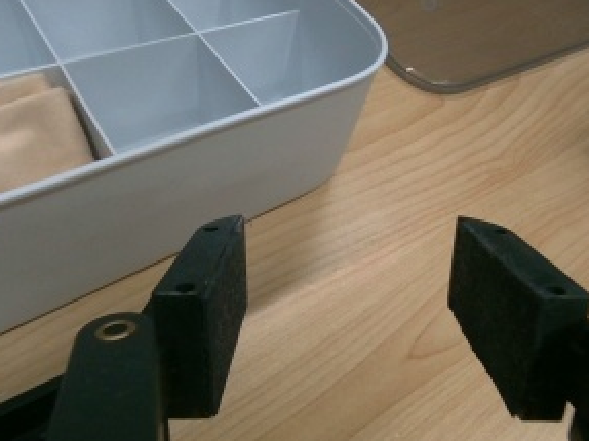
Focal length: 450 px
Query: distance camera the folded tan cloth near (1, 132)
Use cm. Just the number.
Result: 16.4
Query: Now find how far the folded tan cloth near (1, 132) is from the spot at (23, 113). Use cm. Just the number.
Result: 1.0
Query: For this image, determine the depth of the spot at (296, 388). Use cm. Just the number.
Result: 17.9
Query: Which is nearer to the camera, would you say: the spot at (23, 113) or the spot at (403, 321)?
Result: spot at (23, 113)
